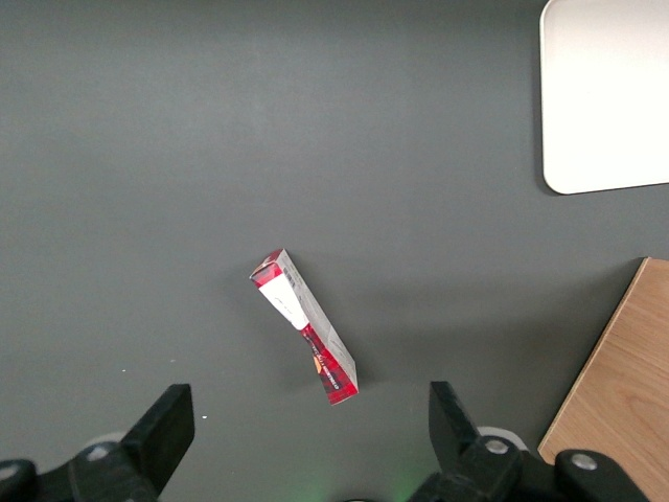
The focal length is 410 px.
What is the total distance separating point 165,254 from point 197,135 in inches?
7.24

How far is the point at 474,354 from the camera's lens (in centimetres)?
63.9

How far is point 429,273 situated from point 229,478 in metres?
0.49

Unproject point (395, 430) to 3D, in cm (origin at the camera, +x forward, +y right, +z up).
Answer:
(66.8, 9.6, -28.7)

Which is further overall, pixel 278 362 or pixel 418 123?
pixel 278 362

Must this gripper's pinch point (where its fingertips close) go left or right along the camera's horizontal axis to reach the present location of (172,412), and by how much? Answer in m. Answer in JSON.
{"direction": "left", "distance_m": 0.041}

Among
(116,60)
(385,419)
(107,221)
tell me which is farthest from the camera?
(385,419)

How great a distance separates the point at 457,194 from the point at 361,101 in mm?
190

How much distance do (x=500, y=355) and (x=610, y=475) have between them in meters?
0.59

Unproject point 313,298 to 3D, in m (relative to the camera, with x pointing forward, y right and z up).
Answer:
(0.606, -0.036, -0.063)

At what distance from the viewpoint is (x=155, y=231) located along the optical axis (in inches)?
23.89

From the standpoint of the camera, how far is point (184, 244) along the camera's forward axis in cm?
61.0

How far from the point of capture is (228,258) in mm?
613

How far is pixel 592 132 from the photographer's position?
568 millimetres

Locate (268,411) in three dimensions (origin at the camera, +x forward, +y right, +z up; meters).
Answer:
(0.665, -0.114, -0.255)

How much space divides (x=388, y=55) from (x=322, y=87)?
99 mm

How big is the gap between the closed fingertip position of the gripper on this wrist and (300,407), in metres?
0.54

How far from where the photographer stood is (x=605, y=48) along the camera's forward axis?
0.55 metres

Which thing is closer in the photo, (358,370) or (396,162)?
(396,162)

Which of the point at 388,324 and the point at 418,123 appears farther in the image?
the point at 388,324

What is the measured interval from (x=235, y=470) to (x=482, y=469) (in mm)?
702

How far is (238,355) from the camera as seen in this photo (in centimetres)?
64.5

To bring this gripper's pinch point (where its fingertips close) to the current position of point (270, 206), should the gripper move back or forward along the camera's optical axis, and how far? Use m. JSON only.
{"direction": "forward", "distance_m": 0.433}

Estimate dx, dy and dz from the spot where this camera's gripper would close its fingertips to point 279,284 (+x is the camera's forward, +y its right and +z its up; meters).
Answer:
(0.350, -0.061, 0.016)

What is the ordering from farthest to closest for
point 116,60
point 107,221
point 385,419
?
point 385,419, point 107,221, point 116,60

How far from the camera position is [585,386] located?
61.5 cm

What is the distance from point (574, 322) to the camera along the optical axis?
626 mm
